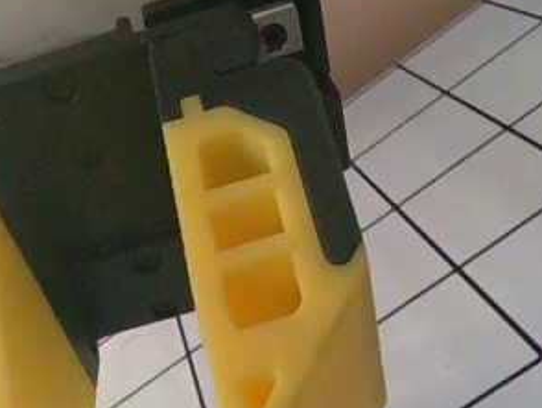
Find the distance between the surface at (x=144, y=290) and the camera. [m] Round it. 0.16 metres
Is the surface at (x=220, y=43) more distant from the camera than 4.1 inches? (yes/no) yes
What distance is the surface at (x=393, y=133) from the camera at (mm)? 661 millimetres
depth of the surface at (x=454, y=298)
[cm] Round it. 47 centimetres
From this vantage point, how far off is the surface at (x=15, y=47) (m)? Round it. 0.15 metres
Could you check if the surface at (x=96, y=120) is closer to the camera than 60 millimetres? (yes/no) no
